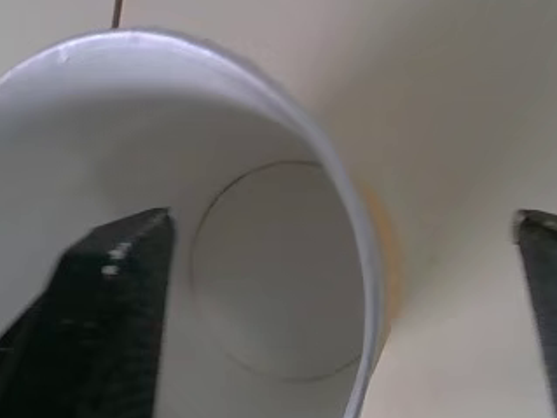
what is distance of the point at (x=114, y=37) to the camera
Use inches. around 3.7 inches
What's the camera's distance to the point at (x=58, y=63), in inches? around 3.9 inches
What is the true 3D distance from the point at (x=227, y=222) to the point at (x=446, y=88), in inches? around 2.4 inches
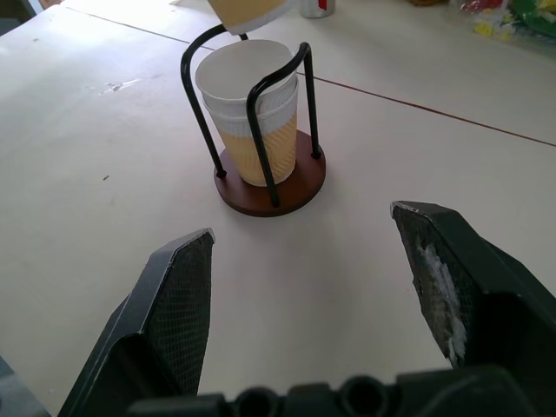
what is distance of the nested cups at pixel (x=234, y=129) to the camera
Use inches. around 9.3 inches
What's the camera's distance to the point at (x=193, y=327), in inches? around 3.1 inches
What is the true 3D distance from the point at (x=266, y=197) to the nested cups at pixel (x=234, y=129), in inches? around 2.8 inches
